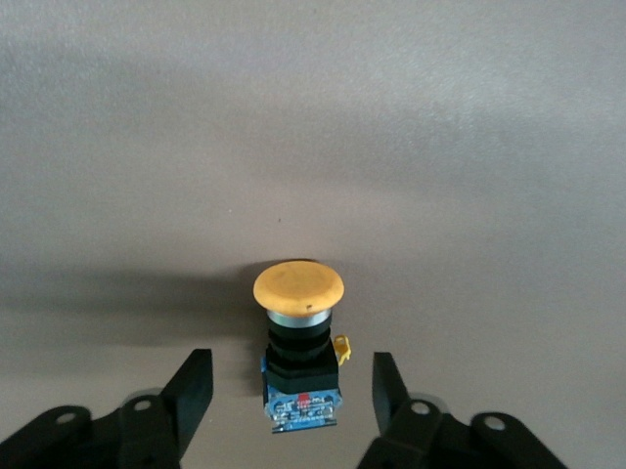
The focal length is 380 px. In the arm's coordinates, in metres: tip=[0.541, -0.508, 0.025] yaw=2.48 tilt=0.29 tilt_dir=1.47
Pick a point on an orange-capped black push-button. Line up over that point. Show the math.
Orange-capped black push-button: pixel (299, 337)
Where the gripper would land: (291, 380)
Error right in the image ≈ 0.005 m
Error up in the image ≈ 0.021 m
Image right, in the arm's axes = (cos(yaw), sin(yaw)) = (cos(2.48), sin(2.48)) = (-0.789, 0.614)
Image up, in the arm's axes = (-sin(yaw), cos(yaw)) = (-0.614, -0.789)
Move = error right × image right + error up × image up = 0.005 × (-0.789, 0.614) + 0.021 × (-0.614, -0.789) = (-0.017, -0.013) m
Goal = tip + move = (0.541, -0.508) + (-0.017, -0.013) = (0.524, -0.521) m
Distance to move = √((-0.017)² + (-0.013)²) = 0.021 m
Lined up to begin with (within 0.02 m)? 0.021 ≥ 0.02, so no
